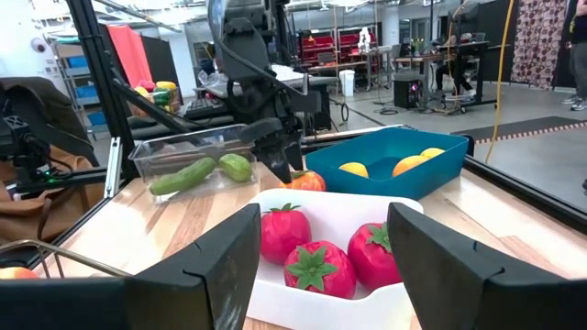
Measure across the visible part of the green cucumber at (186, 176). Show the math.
Real size ≈ 13.2 cm
Opposite edges: (151, 193), (215, 164)
Size in pixels = √((215 - 151)² + (193 - 164)²) = 70 px
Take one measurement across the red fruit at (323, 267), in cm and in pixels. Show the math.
Real size ≈ 6.4 cm
Opposite edges: (287, 259), (354, 274)
Size in pixels = √((354 - 287)² + (274 - 259)²) = 69 px
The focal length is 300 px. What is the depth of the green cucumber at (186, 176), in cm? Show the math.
Depth = focal length · real size / size in pixels = 300 · 13.2 / 70 = 56.6 cm
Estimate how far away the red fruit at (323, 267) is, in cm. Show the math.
Depth = focal length · real size / size in pixels = 300 · 6.4 / 69 = 27.8 cm
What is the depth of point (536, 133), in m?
3.142
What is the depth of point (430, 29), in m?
4.246
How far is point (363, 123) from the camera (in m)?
3.743
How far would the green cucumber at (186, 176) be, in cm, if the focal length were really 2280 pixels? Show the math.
Depth = focal length · real size / size in pixels = 2280 · 13.2 / 70 = 429.9 cm
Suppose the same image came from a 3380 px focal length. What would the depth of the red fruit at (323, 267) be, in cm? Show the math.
Depth = focal length · real size / size in pixels = 3380 · 6.4 / 69 = 313.5 cm
